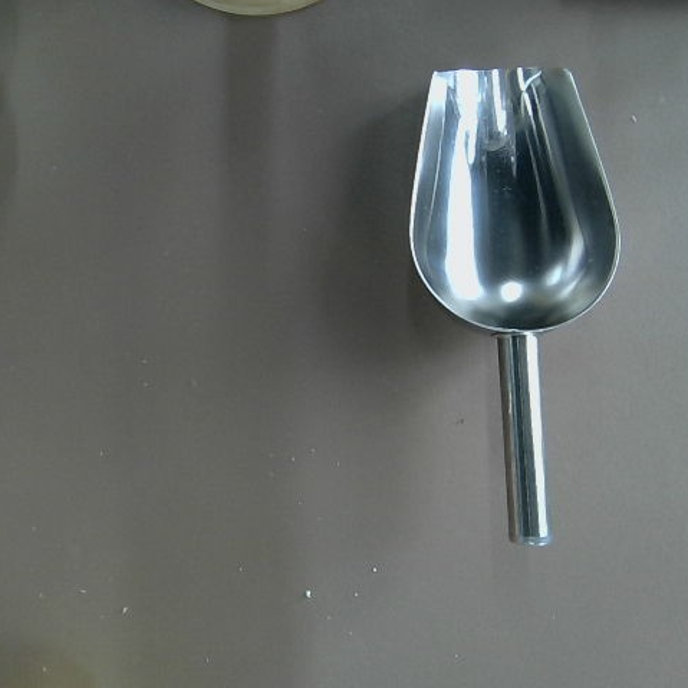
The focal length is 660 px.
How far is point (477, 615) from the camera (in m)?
0.346
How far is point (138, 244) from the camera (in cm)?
35.5
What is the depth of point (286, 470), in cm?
35.1
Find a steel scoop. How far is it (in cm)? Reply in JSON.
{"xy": [512, 214], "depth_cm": 32.8}
